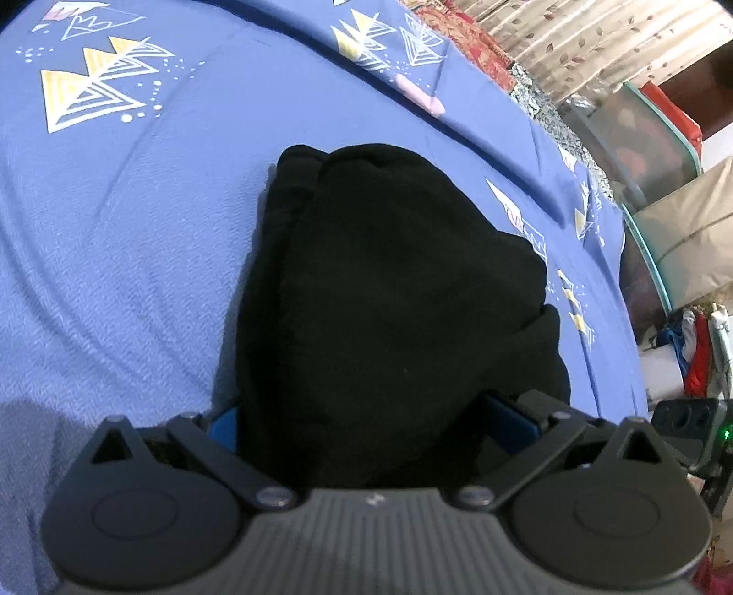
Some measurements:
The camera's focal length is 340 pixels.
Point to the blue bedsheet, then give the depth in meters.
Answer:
column 137, row 228, 0.117 m
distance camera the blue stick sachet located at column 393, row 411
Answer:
I can't tell, because I don't see any blue stick sachet.
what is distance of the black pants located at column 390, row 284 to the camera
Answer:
0.127 m
